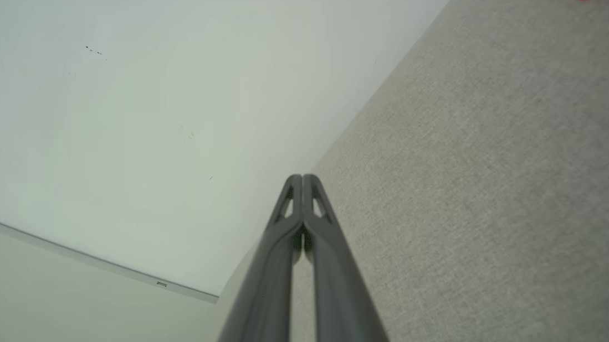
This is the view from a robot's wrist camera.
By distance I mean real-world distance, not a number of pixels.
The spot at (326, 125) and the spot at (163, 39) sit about 400 millimetres from each other.
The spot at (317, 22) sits 529 millimetres from the camera.
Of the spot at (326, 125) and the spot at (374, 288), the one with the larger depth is the spot at (326, 125).
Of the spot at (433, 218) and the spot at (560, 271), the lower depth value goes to the spot at (560, 271).
